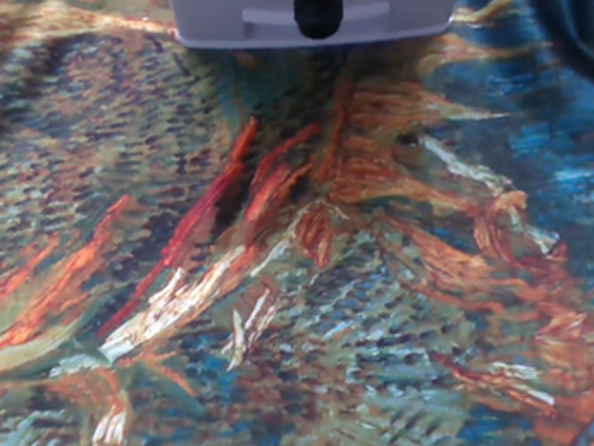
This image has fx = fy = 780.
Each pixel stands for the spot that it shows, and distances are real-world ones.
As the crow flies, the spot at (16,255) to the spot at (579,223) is 318 mm.
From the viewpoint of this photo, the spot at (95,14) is 492 mm away.
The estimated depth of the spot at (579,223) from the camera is 444 mm.
